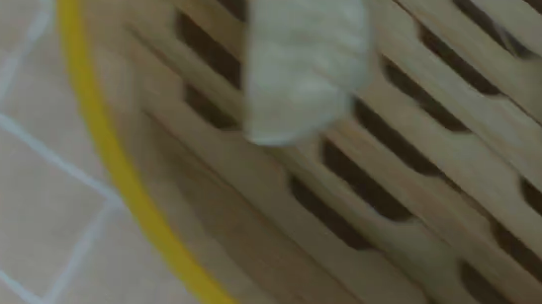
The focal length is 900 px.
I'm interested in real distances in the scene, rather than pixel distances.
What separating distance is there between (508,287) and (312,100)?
75 millimetres

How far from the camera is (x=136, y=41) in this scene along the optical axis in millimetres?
270

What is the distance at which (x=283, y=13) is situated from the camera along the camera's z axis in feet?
0.809

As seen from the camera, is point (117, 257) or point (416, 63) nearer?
point (416, 63)

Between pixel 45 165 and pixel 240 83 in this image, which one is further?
pixel 45 165

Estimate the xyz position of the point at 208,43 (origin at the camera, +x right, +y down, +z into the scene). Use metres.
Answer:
(-0.018, -0.032, 0.267)

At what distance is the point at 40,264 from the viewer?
295 millimetres

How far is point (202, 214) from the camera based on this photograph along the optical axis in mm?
252

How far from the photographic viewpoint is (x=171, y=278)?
294 mm

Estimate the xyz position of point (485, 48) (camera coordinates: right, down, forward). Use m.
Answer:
(0.060, -0.030, 0.250)

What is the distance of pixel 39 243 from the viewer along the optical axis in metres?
0.296

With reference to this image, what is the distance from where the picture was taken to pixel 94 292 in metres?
0.294

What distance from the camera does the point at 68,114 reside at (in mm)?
294

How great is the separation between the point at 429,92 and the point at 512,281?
0.190 ft

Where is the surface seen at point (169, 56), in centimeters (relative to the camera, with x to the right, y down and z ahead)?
(-2.9, -2.8, 26.9)

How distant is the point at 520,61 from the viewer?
0.247 meters

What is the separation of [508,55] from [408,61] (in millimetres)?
29

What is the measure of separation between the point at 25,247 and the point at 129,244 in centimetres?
3.1

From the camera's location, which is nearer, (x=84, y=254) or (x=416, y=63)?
(x=416, y=63)

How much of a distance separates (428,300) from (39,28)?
0.484 feet

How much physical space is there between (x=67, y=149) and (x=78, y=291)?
0.044m
